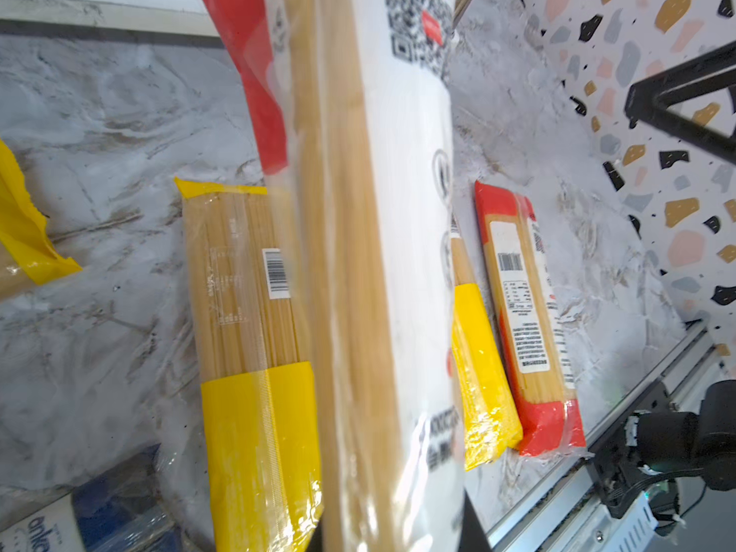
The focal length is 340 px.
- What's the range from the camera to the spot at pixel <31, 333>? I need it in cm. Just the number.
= 22.7
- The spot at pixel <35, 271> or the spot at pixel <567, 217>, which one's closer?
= spot at pixel <35, 271>
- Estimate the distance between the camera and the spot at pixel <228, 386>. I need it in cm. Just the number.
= 22.7
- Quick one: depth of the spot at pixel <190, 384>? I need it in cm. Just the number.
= 24.5
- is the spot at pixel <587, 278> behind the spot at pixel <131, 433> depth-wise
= yep
